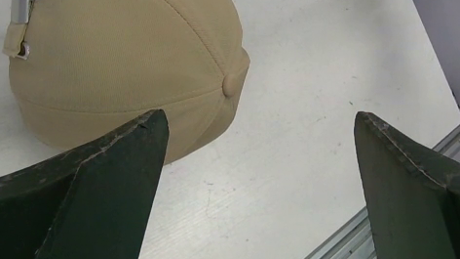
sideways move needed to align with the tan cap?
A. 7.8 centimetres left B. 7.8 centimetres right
A
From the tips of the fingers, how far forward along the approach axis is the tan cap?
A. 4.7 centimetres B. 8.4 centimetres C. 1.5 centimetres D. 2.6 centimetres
B
